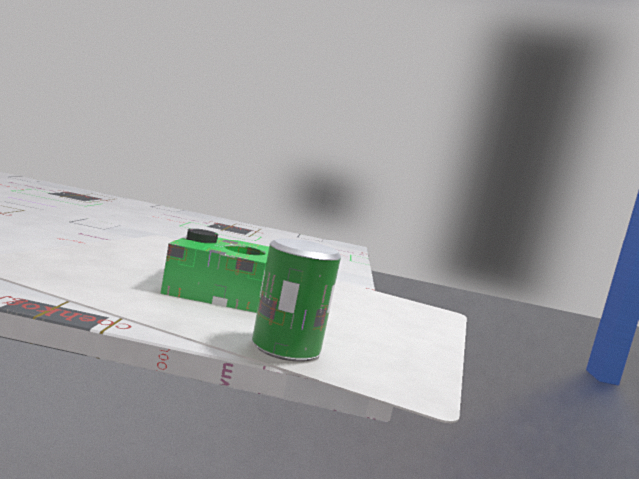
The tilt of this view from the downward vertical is 82 degrees.
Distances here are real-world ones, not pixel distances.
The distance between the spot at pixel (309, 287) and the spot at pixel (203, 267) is 18.7 cm.
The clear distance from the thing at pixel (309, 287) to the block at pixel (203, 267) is 6.6 cm.
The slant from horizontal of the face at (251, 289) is 90 degrees.
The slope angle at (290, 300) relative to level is 90 degrees.
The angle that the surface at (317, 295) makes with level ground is 90 degrees.
